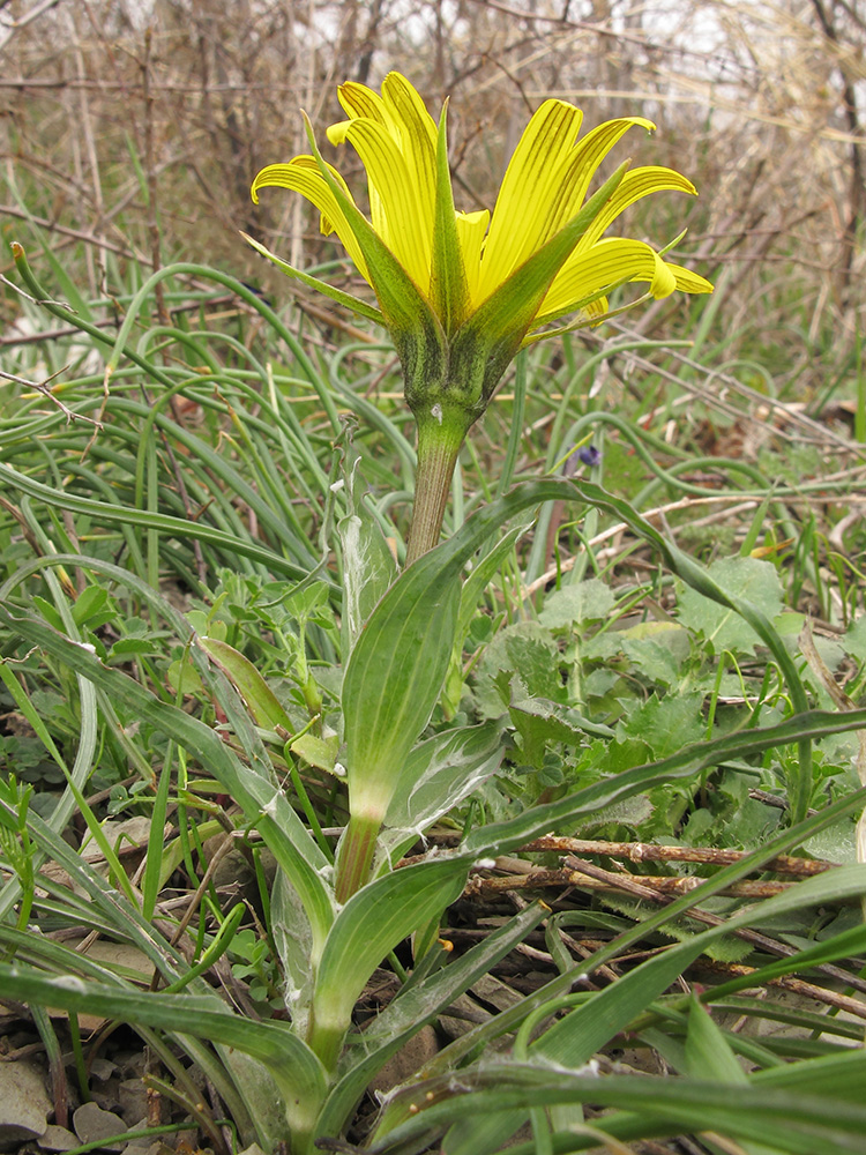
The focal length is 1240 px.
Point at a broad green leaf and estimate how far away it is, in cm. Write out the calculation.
Position in the image: (397, 677)
Edges: (356, 811), (437, 550)
Span in the image = √((437 − 356)² + (811 − 550)²) = 273 px
Physical span ≈ 2.9 cm
Depth = focal length × physical span / span in the image = 1240 × 2.9 / 273 = 13.2 cm
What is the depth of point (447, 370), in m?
0.136
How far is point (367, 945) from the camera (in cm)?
12.8
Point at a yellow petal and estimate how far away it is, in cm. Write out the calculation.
Position in the image: (529, 193)
Edges: (485, 297), (564, 103)
Span in the image = √((564 − 485)² + (297 − 103)²) = 209 px
Physical span ≈ 2.3 cm
Depth = focal length × physical span / span in the image = 1240 × 2.3 / 209 = 13.6 cm
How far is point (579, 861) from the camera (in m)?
0.152
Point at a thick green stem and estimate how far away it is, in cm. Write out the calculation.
Position in the image: (434, 476)
Edges: (409, 565), (446, 414)
Span in the image = √((446 − 409)² + (565 − 414)²) = 155 px
Physical span ≈ 1.7 cm
Depth = focal length × physical span / span in the image = 1240 × 1.7 / 155 = 13.6 cm
